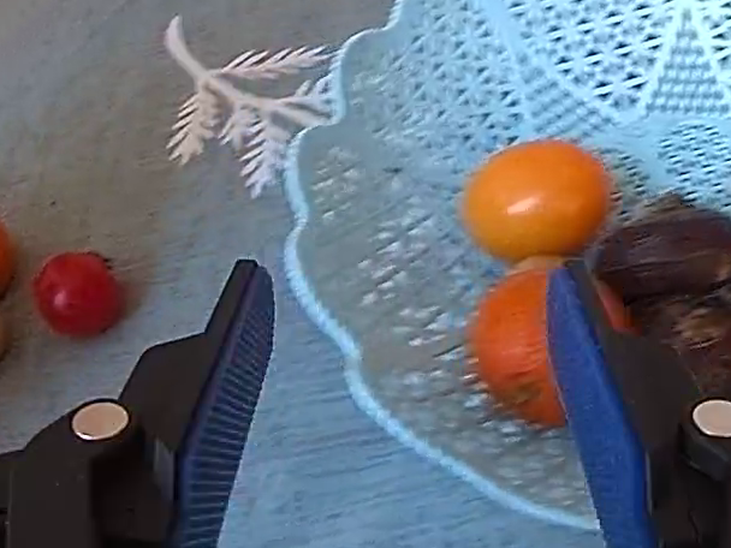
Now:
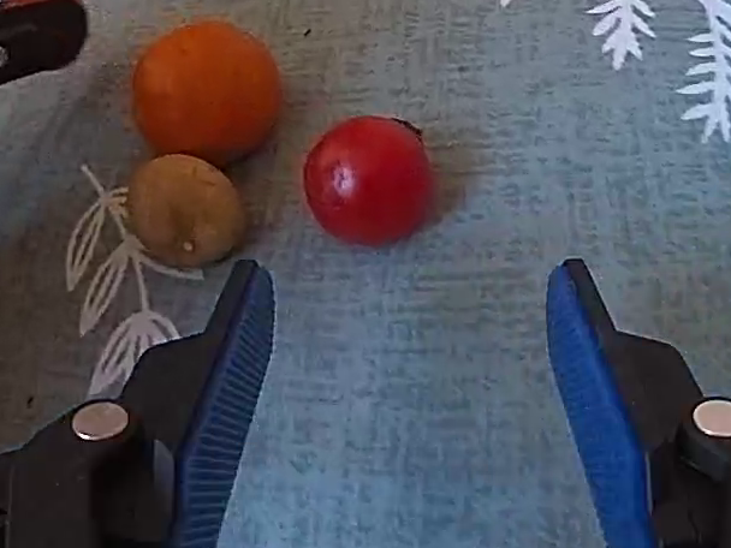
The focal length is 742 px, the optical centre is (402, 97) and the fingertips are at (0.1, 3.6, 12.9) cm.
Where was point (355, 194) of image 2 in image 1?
[68, 303]
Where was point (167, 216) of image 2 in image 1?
out of view
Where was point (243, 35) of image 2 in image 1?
out of view
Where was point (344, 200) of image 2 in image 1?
[61, 308]
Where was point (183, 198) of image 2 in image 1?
out of view
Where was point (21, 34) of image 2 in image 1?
out of view
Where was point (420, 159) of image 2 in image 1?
[108, 277]
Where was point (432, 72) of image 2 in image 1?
[131, 219]
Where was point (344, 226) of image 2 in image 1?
[65, 325]
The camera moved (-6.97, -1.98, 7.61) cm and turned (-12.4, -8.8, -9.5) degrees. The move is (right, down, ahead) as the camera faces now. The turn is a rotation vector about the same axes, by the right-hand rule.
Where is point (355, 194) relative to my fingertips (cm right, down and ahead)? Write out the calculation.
Same point in image 1: (68, 303)
Lens distortion: too large to triangulate
Depth by eye: about 15.9 cm
Right of the camera = (x - centre x) * depth / focal length = (355 - 402) * 15.9 / 742 = -1.0 cm
Down from the camera = (y - centre y) * depth / focal length = (194 - 97) * 15.9 / 742 = 2.1 cm
From the fingertips = (right, down, depth) - fingertips = (-1.0, 2.1, 15.9) - (0.1, 3.6, 12.9) = (-1.1, -1.5, 3.0) cm
Between the fingers? no
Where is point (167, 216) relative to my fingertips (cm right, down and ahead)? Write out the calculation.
Same point in image 1: out of view, so can't triangulate
Depth by eye: about 15.9 cm
Right of the camera: about -5.3 cm
Down from the camera: about 2.7 cm
From the fingertips = (right, down, depth) - fingertips = (-5.3, 2.7, 15.9) - (0.1, 3.6, 12.9) = (-5.4, -0.9, 3.0) cm
Between the fingers? no
